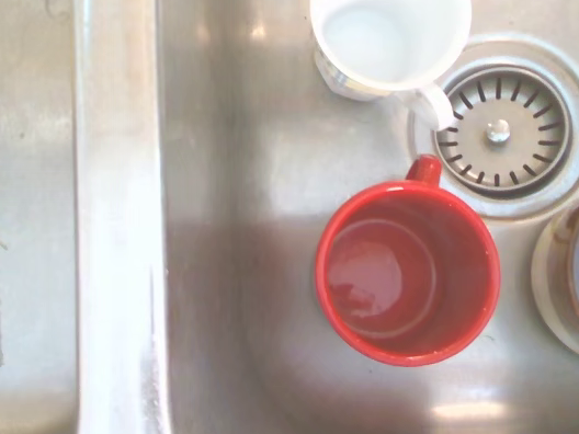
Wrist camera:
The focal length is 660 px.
> If the drain were mistakenly moved to exactly where the white mug at (390, 12) is, would it shift to the right or left?
left
> Turning the picture a quarter turn counterclockwise, is the red mug at (408, 273) then above or below the drain?
below
> Would a gripper entering from the right border of the photo reach the red mug at (408, 273) sooner than one entering from the left border?
yes
> To centre the white mug at (390, 12) in the photo, should the white mug at (390, 12) be slid left or right, as seen from the camera?
left
> Would a line sliding down from the top of the photo reach the white mug at (390, 12) before the drain?
yes
> Viewing this photo on a small screen that starts at the top and scrolls down, which of the drain or the white mug at (390, 12) comes into view first?
the white mug
